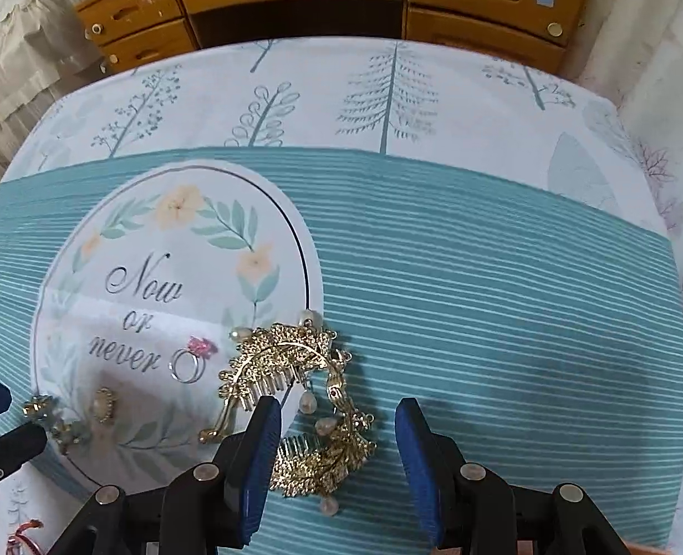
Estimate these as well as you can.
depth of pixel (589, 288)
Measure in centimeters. Around 14.8 centimetres.
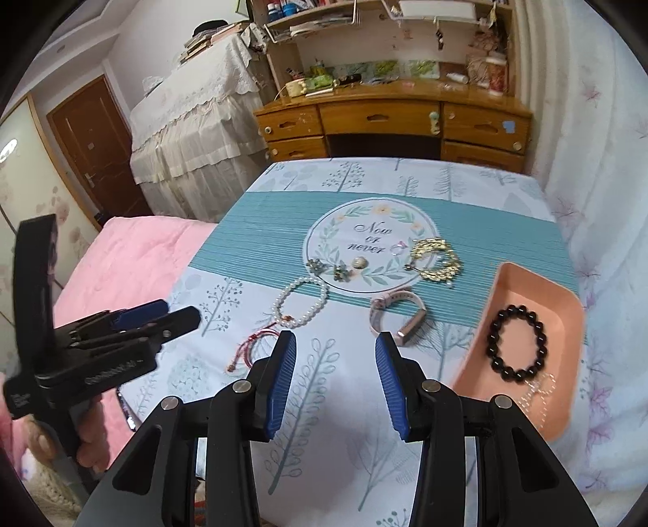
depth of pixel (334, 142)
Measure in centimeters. Around 96.7 centimetres.
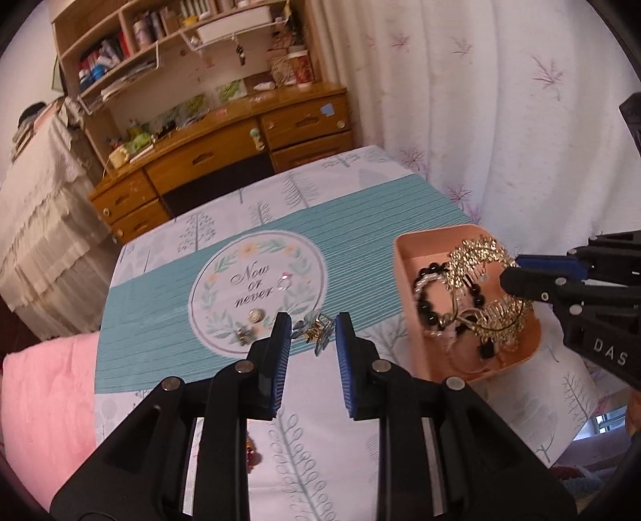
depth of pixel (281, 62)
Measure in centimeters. Around 93.8 centimetres.
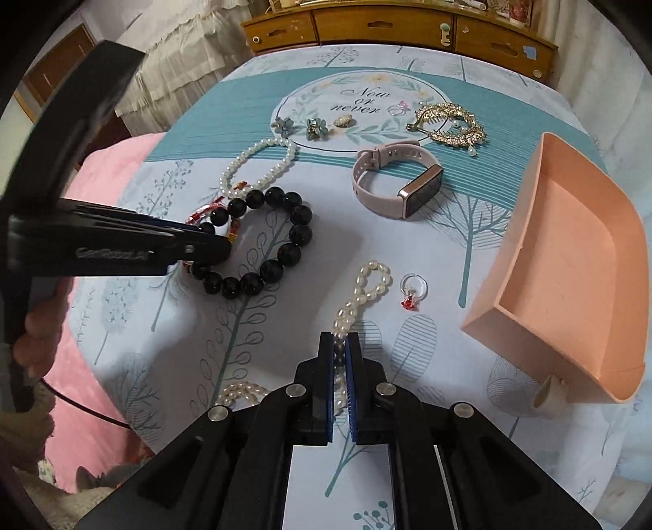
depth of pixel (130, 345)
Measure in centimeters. Around 16.5 centimetres.
